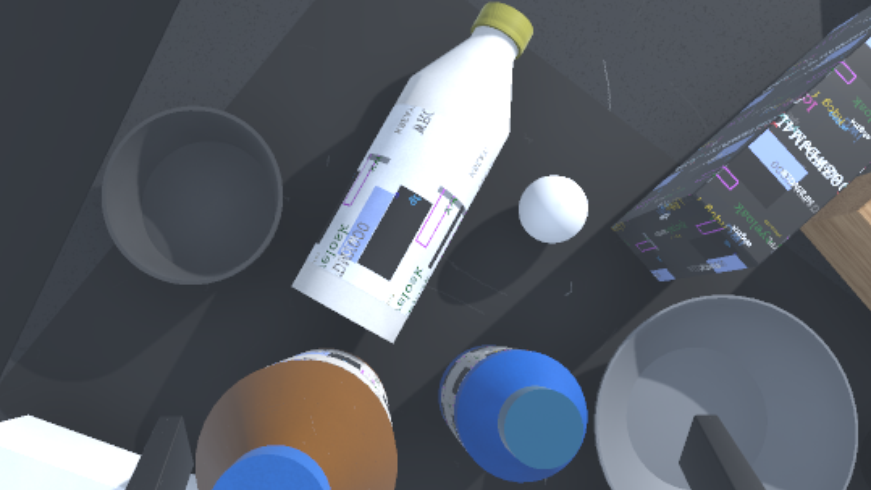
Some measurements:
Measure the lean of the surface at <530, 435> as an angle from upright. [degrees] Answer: 90 deg.
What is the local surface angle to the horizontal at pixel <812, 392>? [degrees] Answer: 49 deg.
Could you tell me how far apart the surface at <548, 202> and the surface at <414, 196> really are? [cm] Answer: 7.4 cm.
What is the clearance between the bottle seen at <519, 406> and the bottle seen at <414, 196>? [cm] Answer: 3.4 cm.
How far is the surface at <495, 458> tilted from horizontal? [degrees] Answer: 58 deg.
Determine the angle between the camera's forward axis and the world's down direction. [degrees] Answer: 9 deg.
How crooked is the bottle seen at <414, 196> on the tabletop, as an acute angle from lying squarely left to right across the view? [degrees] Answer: 61 deg.
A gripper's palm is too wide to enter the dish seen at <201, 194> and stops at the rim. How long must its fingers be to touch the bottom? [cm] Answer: 3.4 cm.
